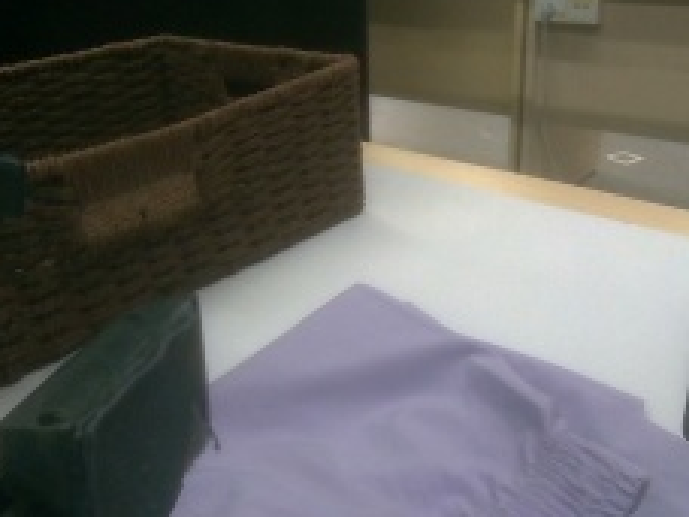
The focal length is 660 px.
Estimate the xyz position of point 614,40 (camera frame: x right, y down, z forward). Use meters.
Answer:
(0.670, -0.537, 1.601)

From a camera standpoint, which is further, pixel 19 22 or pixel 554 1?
pixel 554 1

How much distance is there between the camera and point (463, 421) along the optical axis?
11.38 inches

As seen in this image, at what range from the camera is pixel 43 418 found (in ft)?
0.22

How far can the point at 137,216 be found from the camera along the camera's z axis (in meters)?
0.40

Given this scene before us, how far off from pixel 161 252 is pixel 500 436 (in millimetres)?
246

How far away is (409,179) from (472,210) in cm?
8.7

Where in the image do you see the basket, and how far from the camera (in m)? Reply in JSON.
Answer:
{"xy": [95, 182], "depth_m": 0.372}

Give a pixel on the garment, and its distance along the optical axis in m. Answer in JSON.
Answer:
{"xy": [412, 485], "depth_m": 0.248}

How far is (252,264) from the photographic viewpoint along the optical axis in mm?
476

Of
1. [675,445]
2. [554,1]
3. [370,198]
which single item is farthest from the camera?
[554,1]

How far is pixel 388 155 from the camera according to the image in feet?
2.38

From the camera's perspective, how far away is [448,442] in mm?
276

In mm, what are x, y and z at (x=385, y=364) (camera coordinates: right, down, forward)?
(21, 52, 320)

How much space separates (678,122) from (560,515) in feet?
5.27

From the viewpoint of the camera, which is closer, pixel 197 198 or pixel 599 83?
pixel 197 198

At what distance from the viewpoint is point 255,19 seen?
1.35 metres

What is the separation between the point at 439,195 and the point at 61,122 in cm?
34.4

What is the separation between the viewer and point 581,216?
0.51 m
